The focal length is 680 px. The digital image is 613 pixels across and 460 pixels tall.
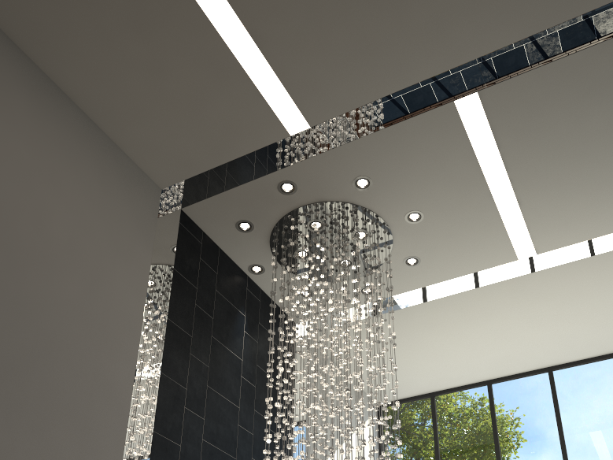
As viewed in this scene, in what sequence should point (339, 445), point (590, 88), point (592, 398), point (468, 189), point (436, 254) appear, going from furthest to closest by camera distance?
point (592, 398)
point (436, 254)
point (468, 189)
point (590, 88)
point (339, 445)

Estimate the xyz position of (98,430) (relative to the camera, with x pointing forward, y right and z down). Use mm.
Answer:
(4909, -1557, 1467)

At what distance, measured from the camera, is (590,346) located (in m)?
8.88

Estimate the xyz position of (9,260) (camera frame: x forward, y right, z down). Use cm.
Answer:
(478, -203, 21)

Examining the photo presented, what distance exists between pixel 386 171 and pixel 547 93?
1.50 metres

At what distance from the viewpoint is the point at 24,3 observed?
5431 millimetres

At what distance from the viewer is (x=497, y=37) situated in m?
5.54

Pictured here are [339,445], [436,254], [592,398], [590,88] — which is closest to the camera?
[339,445]

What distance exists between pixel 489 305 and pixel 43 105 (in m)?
5.24

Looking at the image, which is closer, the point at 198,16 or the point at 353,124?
the point at 198,16

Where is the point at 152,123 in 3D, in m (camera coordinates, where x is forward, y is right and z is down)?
(6.21, -1.31, -0.87)

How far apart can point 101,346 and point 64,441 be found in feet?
2.92

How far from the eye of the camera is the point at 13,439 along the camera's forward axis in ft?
13.9

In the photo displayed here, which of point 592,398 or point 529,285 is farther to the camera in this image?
point 592,398

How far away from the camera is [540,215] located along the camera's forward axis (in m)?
6.98

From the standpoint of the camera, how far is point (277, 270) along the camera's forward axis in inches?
304

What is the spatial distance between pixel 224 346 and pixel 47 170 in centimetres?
240

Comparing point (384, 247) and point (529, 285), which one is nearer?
point (384, 247)

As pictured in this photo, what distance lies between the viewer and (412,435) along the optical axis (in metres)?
9.68

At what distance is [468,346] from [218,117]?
4.68m

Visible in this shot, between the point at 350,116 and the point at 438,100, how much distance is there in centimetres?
74

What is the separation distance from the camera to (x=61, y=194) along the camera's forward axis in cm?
552

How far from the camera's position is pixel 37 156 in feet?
17.8
